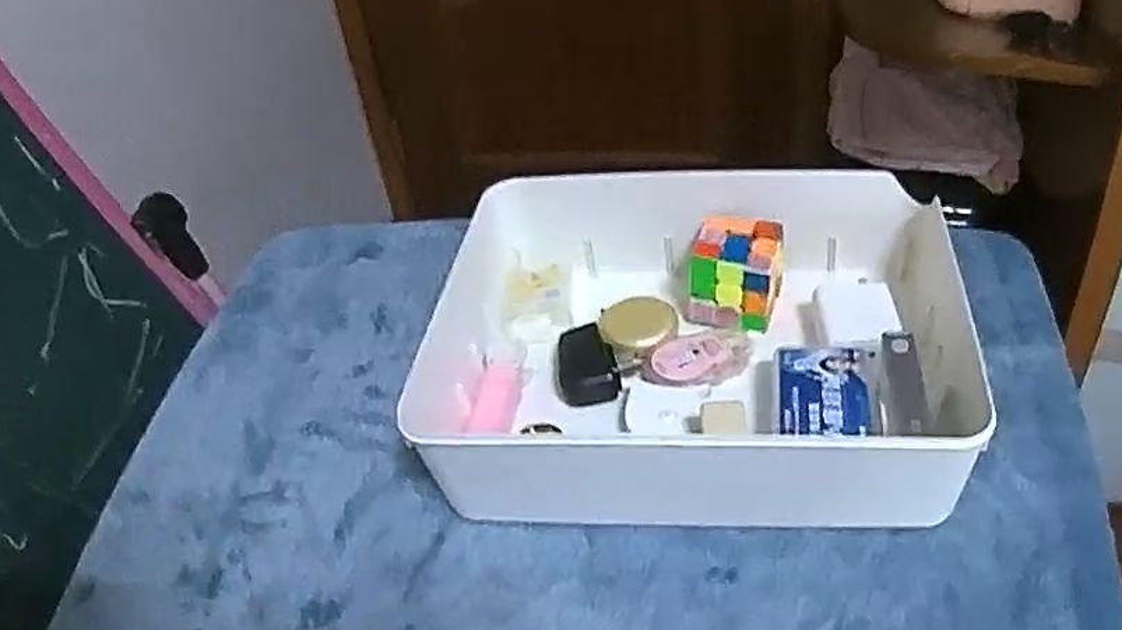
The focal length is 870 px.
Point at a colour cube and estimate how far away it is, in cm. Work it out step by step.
Position in the image: (739, 252)
Opposite edges: (731, 327), (739, 219)
Size in pixels = √((739 − 731)² + (327 − 219)²) = 108 px
True size ≈ 7.4 cm
Depth = focal length × true size / size in pixels = 870 × 7.4 / 108 = 59.6 cm
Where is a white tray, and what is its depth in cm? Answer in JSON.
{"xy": [623, 232], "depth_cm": 60.5}
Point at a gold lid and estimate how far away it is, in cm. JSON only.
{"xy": [639, 321], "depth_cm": 57.7}
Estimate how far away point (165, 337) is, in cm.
74.3
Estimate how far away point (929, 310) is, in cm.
54.4
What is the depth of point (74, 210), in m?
0.647
